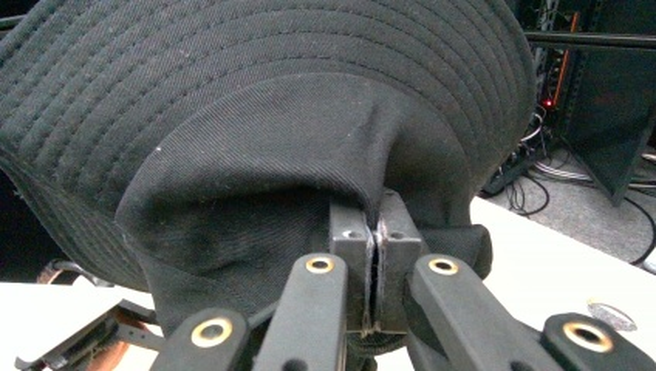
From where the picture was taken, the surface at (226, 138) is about 0.084 m away.
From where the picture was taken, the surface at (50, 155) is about 0.094 m away.
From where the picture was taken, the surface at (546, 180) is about 1.643 m away.
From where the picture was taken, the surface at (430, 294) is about 0.063 m away.
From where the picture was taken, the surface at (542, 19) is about 1.459 m away.
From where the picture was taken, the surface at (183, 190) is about 0.084 m away.
